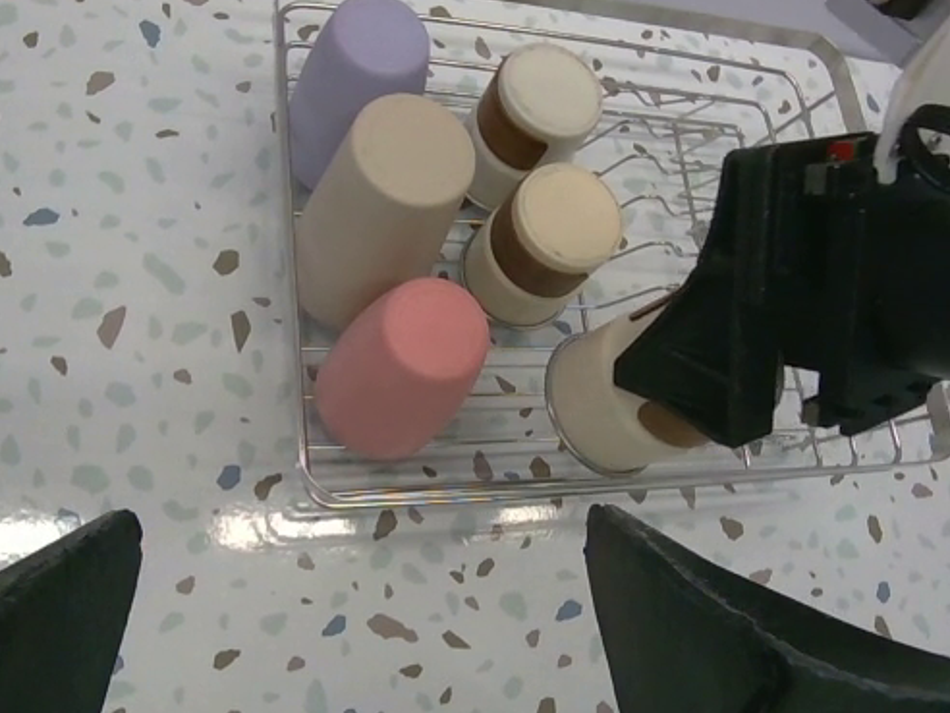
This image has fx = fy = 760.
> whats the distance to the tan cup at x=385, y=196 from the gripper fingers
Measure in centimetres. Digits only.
22.0
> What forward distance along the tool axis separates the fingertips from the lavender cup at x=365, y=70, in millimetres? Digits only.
294
